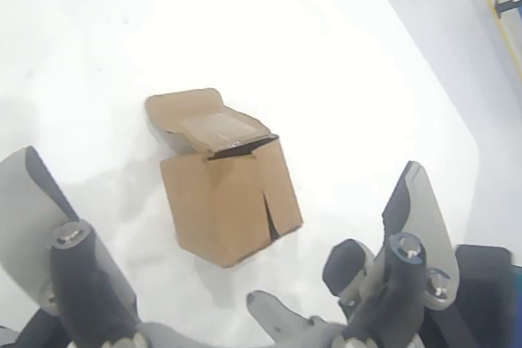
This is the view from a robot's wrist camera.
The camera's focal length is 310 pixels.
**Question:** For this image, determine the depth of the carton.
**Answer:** 22.1 cm.

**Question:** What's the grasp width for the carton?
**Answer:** 10.4 cm.

